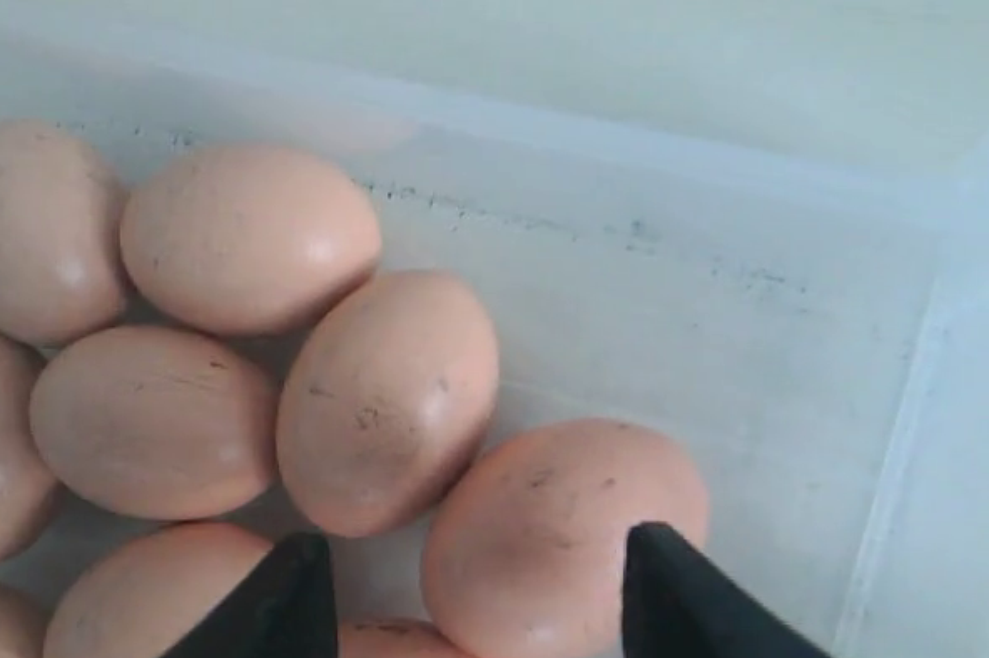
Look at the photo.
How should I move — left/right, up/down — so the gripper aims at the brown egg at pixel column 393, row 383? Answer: 1.5 cm to the left and 1.6 cm up
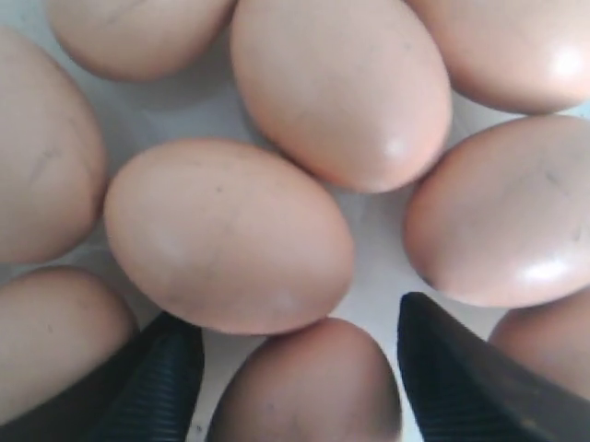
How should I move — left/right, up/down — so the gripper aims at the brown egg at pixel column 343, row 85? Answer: 0.8 cm to the right and 6.4 cm up
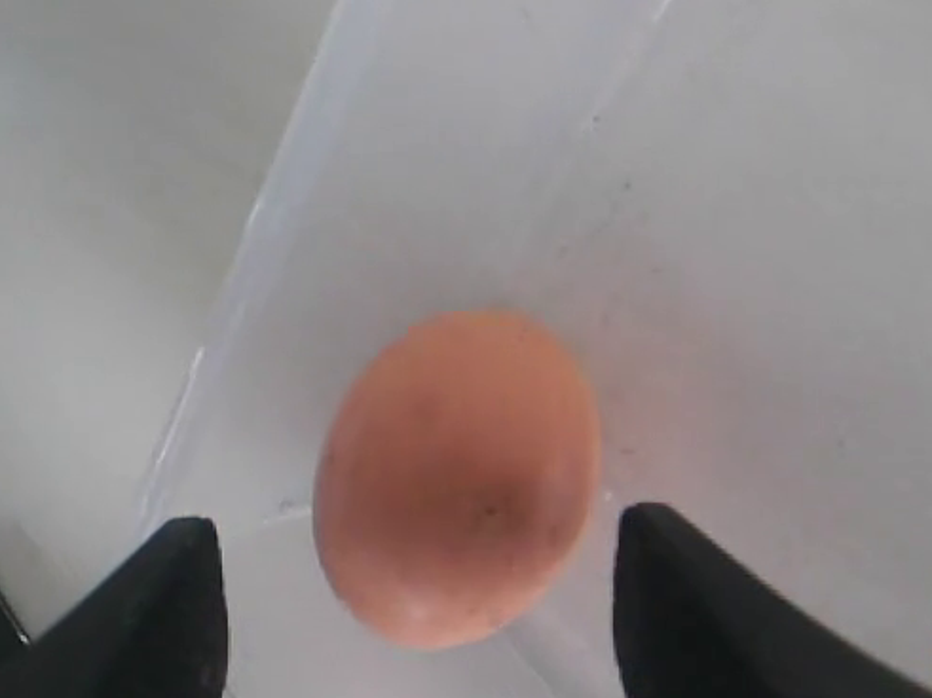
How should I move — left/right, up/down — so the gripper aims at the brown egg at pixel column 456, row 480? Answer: 0.5 cm to the right and 0.8 cm up
